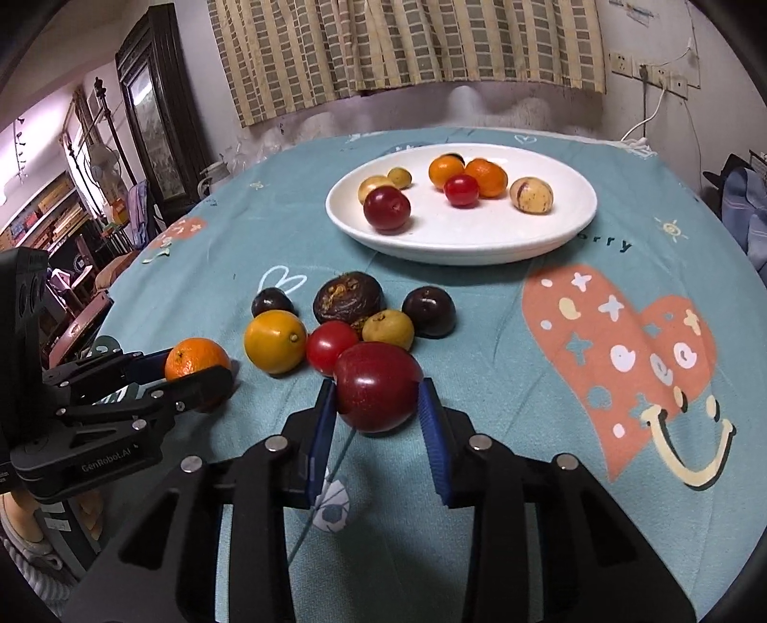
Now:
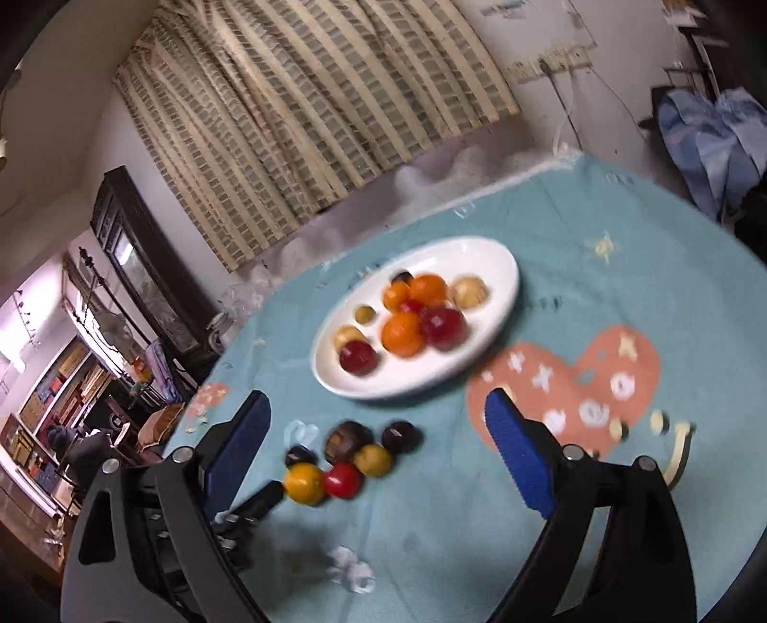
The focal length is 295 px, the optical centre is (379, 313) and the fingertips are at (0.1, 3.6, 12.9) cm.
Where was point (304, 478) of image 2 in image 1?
[278, 329]
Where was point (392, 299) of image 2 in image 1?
[441, 169]
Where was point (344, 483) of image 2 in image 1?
[336, 349]
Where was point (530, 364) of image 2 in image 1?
[596, 291]
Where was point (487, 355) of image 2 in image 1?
[548, 261]
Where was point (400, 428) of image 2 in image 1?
[435, 296]
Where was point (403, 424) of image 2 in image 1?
[439, 293]
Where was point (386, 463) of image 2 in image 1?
[407, 335]
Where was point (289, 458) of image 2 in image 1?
[260, 304]
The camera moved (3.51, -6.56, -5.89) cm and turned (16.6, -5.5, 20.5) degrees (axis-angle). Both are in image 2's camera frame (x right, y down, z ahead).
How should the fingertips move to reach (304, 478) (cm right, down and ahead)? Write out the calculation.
Match in image 1: (278, 329)
Lens distortion: too large to triangulate
Depth by eye ≈ 20.5 cm
Right of the camera ≈ -6.0 cm
Down from the camera ≈ 13.4 cm
Offset = (right, down, depth) − fingertips = (-6.0, 13.4, 20.5) − (0.1, 3.6, 12.9) = (-6.1, 9.8, 7.6) cm
If I closed now, would that point be between the fingertips? no
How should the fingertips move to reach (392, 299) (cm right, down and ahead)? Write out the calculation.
Match in image 1: (441, 169)
Lens distortion: too large to triangulate
Depth by eye ≈ 35.3 cm
Right of the camera = (x − centre x) × depth / focal length = (392 − 379) × 35.3 / 295 = 1.6 cm
Down from the camera = (y − centre y) × depth / focal length = (299 − 313) × 35.3 / 295 = -1.7 cm
Offset = (right, down, depth) − fingertips = (1.6, -1.7, 35.3) − (0.1, 3.6, 12.9) = (1.5, -5.3, 22.4) cm
If I closed now, would that point be between the fingertips? no
